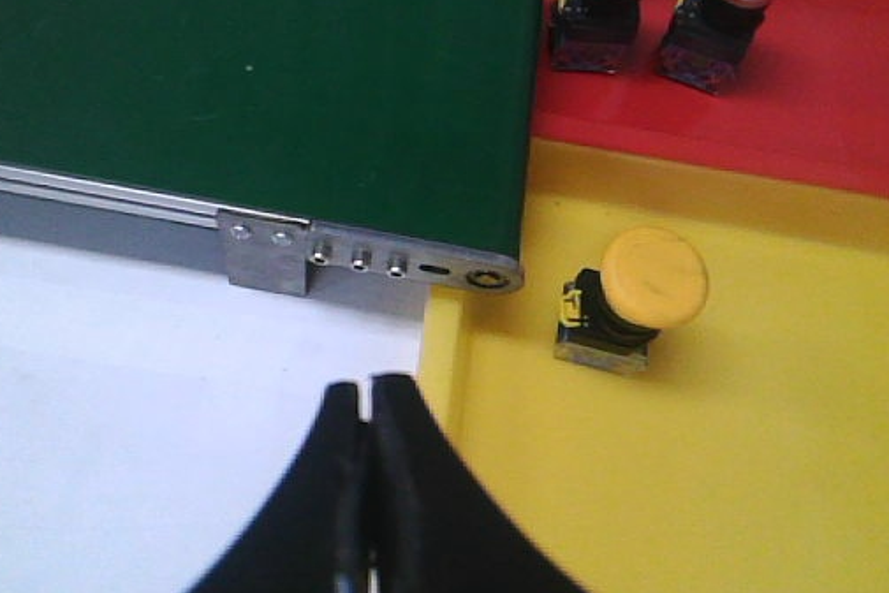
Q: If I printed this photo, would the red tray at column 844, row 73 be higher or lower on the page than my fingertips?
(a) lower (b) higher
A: b
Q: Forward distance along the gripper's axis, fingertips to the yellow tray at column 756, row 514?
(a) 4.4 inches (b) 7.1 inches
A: b
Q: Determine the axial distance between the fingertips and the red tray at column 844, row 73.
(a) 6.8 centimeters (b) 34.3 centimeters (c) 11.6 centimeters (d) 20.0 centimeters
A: b
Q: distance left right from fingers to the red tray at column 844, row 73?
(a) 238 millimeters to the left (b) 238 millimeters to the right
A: b
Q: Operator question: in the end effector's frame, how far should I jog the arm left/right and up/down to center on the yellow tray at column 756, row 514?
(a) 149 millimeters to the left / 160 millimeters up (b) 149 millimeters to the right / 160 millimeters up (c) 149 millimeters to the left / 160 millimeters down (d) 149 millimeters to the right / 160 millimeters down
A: d
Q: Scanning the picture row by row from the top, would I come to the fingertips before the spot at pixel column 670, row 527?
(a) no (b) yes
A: b
